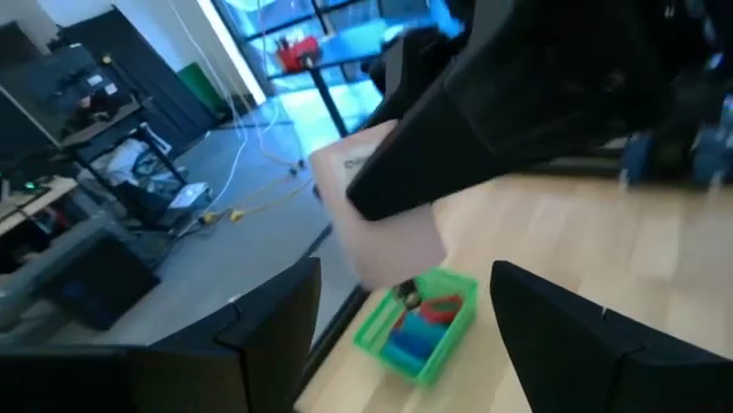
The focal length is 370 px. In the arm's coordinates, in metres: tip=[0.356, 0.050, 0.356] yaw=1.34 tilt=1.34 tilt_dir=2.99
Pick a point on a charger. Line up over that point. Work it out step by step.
Charger: pixel (384, 224)
Where the gripper would land: (404, 275)
Gap right in the image: about -0.002 m
Gap up in the image: about 0.008 m
Image right, in the arm's axes = (cos(yaw), sin(yaw)) = (cos(1.34), sin(1.34)) = (0.229, 0.973)
Image up, in the arm's axes = (-sin(yaw), cos(yaw)) = (-0.973, 0.229)
Move = gap right * image right + gap up * image up = -0.002 * (0.229, 0.973) + 0.008 * (-0.973, 0.229) = (-0.008, 0.000) m
Goal = tip + move = (0.356, 0.050) + (-0.008, 0.000) = (0.348, 0.050) m
Distance to move = sqrt((-0.008)^2 + 0.000^2) = 0.008 m
Already lined up (within 0.02 m)? 0.008 < 0.02, so yes
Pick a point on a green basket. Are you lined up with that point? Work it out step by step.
Green basket: pixel (418, 324)
Where the gripper would land: (404, 275)
Gap right in the image: about -0.057 m (measured in the arm's xy plane; from this camera angle, the point appears right of the landing spot)
Gap up in the image: about 0.240 m (measured in the arm's xy plane; from this camera angle, the point appears below the landing spot)
Image right, in the arm's axes = (cos(yaw), sin(yaw)) = (cos(1.34), sin(1.34)) = (0.229, 0.973)
Image up, in the arm's axes = (-sin(yaw), cos(yaw)) = (-0.973, 0.229)
Move = gap right * image right + gap up * image up = -0.057 * (0.229, 0.973) + 0.240 * (-0.973, 0.229) = (-0.247, -0.001) m
Goal = tip + move = (0.356, 0.050) + (-0.247, -0.001) = (0.109, 0.049) m
Distance to move = sqrt((-0.247)^2 + (-0.001)^2) = 0.247 m
Lined up (within 0.02 m)? 0.247 >= 0.02, so no
